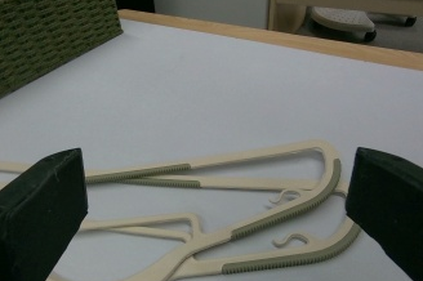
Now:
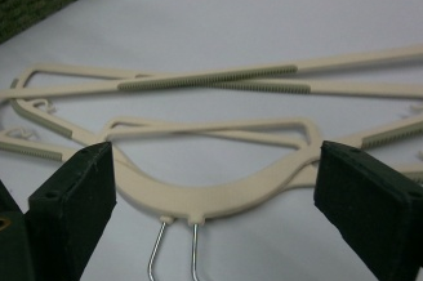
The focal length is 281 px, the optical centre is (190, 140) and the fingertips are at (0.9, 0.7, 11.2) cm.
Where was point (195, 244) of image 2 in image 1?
out of view
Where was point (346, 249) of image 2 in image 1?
out of view
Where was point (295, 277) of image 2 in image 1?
out of view
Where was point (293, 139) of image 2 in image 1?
[181, 233]
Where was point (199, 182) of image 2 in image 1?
[100, 278]
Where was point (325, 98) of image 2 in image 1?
[212, 192]
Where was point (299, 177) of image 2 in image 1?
[182, 269]
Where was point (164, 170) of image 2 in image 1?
[72, 269]
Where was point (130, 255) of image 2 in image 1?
out of view
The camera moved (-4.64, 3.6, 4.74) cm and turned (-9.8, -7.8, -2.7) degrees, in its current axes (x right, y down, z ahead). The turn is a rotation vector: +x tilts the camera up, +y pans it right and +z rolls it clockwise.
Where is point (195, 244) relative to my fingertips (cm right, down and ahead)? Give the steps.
In image 1: out of view, so can't triangulate
Estimated depth ≈ 15.5 cm
Right of the camera = (x - centre x) * depth / focal length = (195 - 190) * 15.5 / 281 = 0.3 cm
Down from the camera = (y - centre y) * depth / focal length = (244 - 140) * 15.5 / 281 = 5.7 cm
Offset = (right, down, depth) - fingertips = (0.3, 5.7, 15.5) - (0.9, 0.7, 11.2) = (-0.6, 5.0, 4.3) cm
Would the fingertips close on that exact spot? no
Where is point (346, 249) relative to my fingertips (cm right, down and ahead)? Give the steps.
In image 1: out of view, so can't triangulate
Estimated depth ≈ 14.1 cm
Right of the camera = (x - centre x) * depth / focal length = (346 - 190) * 14.1 / 281 = 7.8 cm
Down from the camera = (y - centre y) * depth / focal length = (249 - 140) * 14.1 / 281 = 5.5 cm
Offset = (right, down, depth) - fingertips = (7.8, 5.5, 14.1) - (0.9, 0.7, 11.2) = (6.9, 4.8, 2.9) cm
Would the fingertips close on that exact spot? no
